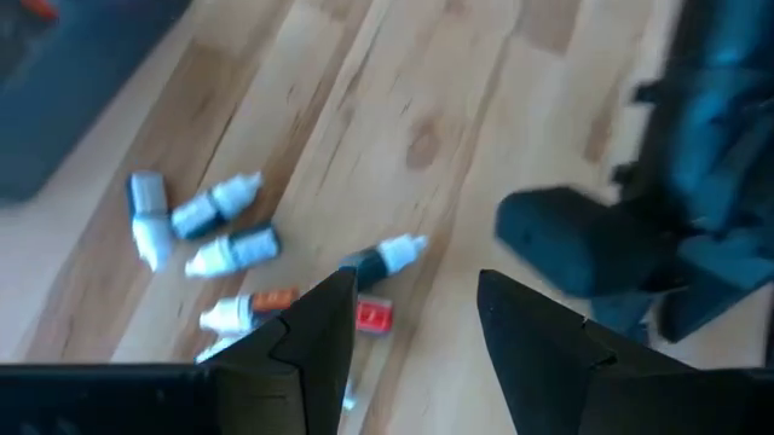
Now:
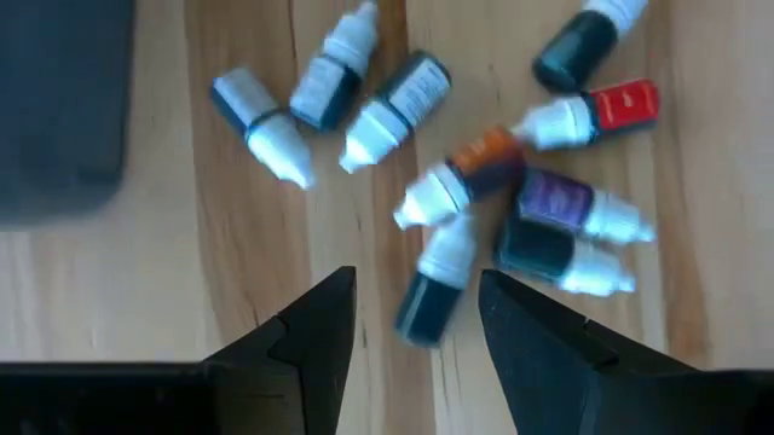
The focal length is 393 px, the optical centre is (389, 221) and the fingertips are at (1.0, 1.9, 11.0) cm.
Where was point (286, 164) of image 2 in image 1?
[149, 250]
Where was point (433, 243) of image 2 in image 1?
[214, 345]
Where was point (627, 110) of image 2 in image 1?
[369, 322]
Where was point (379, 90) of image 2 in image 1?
[233, 234]
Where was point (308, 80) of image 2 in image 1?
[192, 206]
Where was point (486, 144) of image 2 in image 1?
[277, 298]
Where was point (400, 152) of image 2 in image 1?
[230, 278]
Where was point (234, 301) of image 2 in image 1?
[58, 326]
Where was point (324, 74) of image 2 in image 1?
[202, 209]
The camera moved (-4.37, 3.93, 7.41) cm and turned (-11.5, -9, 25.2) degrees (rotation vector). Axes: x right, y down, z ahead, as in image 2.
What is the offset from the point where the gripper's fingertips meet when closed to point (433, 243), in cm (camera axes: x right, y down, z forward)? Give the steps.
In image 1: (214, 345)
Lens distortion: small
Without the rotation = (214, 345) rotated by (11.5, 9, -25.2) degrees = (335, 304)
Parallax in x = 335 - 433 = -98 px
Pixels from centre = 335 - 389 = -54 px
Depth = (focal length · move right - pixels from centre · move ahead) / parallax = (393 · (-4.37) - (-54) · 7.41) / (-98) = (-1717.41 - (-400.14)) / (-98) = -1317.27 / (-98) = 13.4 cm
Right of the camera = (x - centre x) · depth / focal length = (433 - 389) · 13.4 / 393 = 1.5 cm
Down from the camera = (y - centre y) · depth / focal length = (243 - 221) · 13.4 / 393 = 0.8 cm
From the fingertips = (right, down, depth) - fingertips = (1.5, 0.8, 13.4) - (1.0, 1.9, 11.0) = (0.5, -1.1, 2.4) cm
Between the fingers? no
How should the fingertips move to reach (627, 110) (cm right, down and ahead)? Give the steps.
In image 1: (369, 322)
Lens distortion: small
Without the rotation = (369, 322) rotated by (11.5, 9, -25.2) degrees = (456, 230)
Parallax in x = 456 - 627 = -171 px
Pixels from centre = 456 - 389 = 67 px
Depth = (focal length · move right - pixels from centre · move ahead) / parallax = (393 · (-4.37) - 67 · 7.41) / (-171) = (-1717.41 - 496.47) / (-171) = -2213.88 / (-171) = 12.9 cm
Right of the camera = (x - centre x) · depth / focal length = (627 - 389) · 12.9 / 393 = 7.8 cm
Down from the camera = (y - centre y) · depth / focal length = (110 - 221) · 12.9 / 393 = -3.6 cm
From the fingertips = (right, down, depth) - fingertips = (7.8, -3.6, 12.9) - (1.0, 1.9, 11.0) = (6.8, -5.5, 1.9) cm
Between the fingers? no
